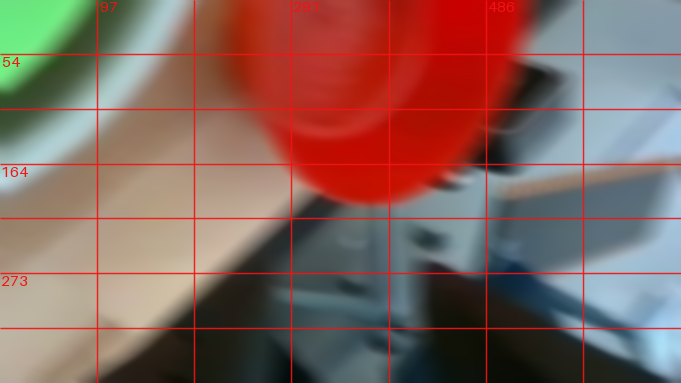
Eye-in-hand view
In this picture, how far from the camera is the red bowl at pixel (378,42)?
about 8.8 inches
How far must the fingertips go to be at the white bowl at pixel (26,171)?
about 2.7 inches
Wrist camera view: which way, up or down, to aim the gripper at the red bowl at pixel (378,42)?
up
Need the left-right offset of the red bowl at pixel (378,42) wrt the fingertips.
0.9 inches to the right
